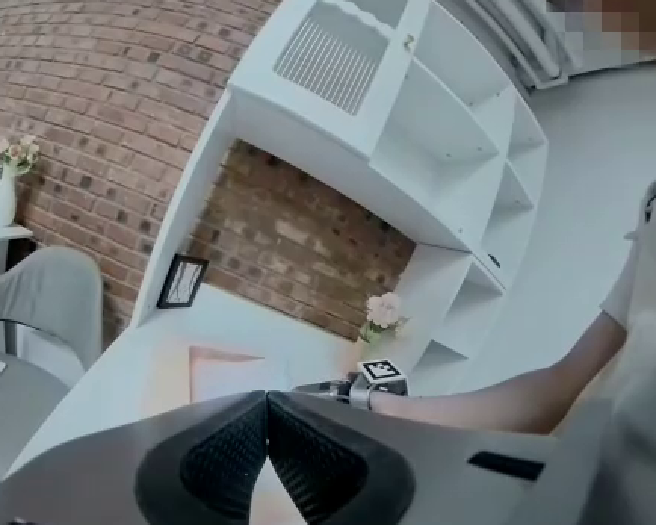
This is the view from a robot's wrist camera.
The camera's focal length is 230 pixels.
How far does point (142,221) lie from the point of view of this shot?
~55.3 centimeters
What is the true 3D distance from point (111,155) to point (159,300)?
~51.1 centimeters
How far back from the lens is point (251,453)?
~7.8 centimeters
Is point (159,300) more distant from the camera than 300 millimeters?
Yes
